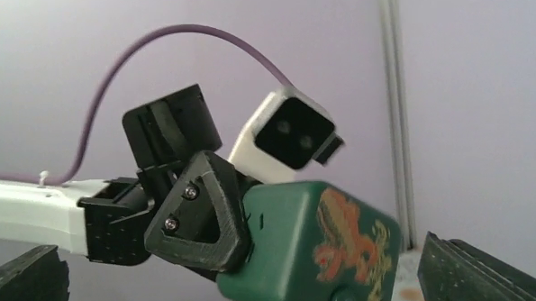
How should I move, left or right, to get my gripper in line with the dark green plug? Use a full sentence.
To center on the dark green plug, the arm must translate right.
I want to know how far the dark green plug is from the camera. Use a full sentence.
The range from the camera to the dark green plug is 5.7 in.
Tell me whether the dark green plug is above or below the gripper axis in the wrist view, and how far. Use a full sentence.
In the gripper frame, the vertical correction needed to align with the dark green plug is 1.6 in down.
